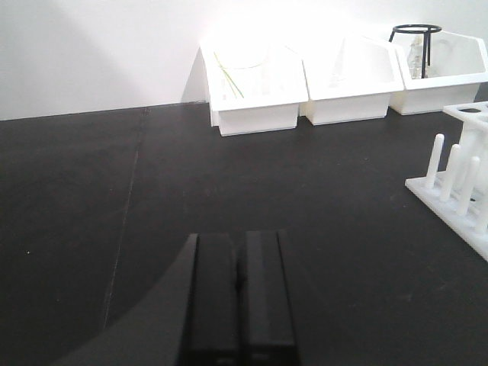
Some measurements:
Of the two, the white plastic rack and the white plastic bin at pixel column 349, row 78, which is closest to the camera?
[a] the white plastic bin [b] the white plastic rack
b
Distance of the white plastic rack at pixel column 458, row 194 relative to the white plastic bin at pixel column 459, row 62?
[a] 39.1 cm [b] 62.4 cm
a
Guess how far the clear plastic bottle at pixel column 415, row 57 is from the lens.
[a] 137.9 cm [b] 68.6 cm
b
